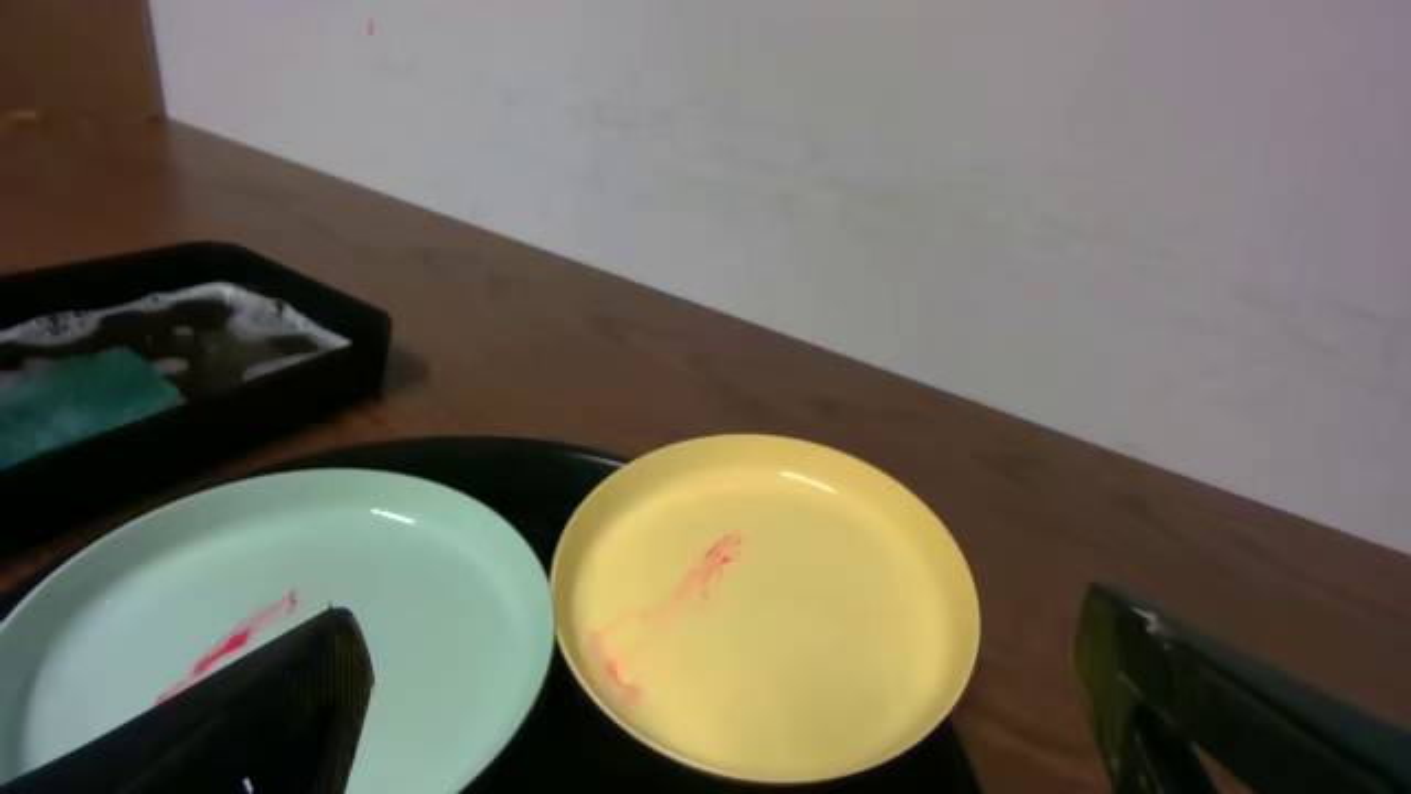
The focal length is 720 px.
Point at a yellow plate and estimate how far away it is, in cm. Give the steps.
Position in the image: (766, 607)
Opposite edges: (556, 608), (977, 608)
Span in the image = 977 - 556 = 421 px
Actual span ≈ 17.5 cm
Depth = focal length × actual span / span in the image = 720 × 17.5 / 421 = 29.9 cm
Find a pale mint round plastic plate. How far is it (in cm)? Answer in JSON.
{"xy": [369, 541], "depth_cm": 32.5}
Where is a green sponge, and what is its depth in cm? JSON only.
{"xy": [91, 393], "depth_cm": 35.2}
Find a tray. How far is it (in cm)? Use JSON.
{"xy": [135, 459], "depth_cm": 32.0}
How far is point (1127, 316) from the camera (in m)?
0.523
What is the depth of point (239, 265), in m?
0.488
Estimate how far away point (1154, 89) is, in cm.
46.5
